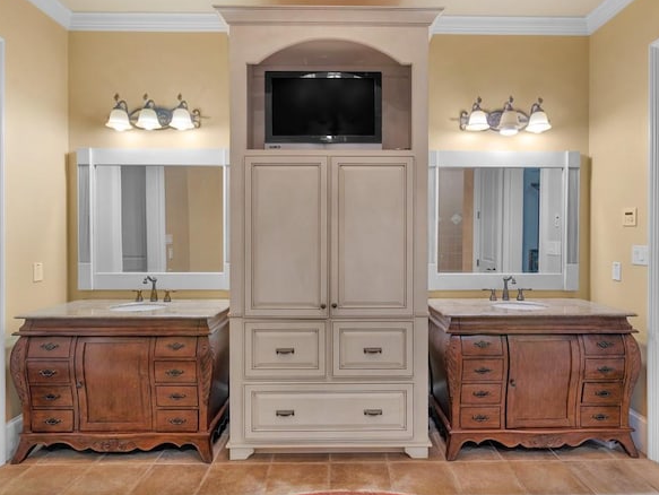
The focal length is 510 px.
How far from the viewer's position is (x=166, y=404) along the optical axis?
2770 mm

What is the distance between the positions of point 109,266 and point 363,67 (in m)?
2.09

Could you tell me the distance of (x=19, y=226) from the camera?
2.91 meters

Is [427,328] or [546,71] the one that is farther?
[546,71]

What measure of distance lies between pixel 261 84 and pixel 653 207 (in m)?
2.32

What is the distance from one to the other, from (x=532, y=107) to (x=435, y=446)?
88.2 inches

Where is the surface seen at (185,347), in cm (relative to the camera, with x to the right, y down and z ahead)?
(-77, 54, 275)

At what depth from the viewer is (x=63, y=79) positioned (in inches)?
131

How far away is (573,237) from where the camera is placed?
344 centimetres

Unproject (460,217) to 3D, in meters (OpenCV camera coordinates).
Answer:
(0.87, -0.20, 3.39)

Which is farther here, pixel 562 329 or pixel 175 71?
pixel 175 71

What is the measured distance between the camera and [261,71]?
122 inches

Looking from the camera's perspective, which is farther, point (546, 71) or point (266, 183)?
point (546, 71)

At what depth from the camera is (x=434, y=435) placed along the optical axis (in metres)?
3.10

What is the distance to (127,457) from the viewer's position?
2.83 metres

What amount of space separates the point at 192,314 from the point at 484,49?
8.35 ft

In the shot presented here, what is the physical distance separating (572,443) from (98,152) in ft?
11.1

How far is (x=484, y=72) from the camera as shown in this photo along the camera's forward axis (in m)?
3.43

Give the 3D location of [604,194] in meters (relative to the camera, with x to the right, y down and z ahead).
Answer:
(1.76, -0.34, 3.28)

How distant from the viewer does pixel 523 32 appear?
3407mm

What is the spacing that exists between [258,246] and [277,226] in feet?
0.50
